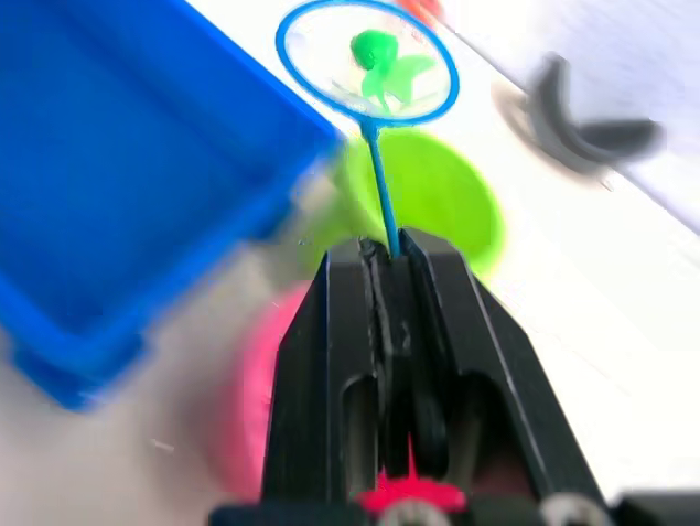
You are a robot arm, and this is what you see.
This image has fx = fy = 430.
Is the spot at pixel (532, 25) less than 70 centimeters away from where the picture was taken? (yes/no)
Yes
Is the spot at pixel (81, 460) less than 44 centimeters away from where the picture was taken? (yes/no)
Yes
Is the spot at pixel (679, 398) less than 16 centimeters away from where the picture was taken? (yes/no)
No
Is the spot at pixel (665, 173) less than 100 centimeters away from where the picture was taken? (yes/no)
Yes
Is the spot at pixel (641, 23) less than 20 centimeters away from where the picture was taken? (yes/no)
No
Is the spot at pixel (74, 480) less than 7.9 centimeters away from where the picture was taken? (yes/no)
No
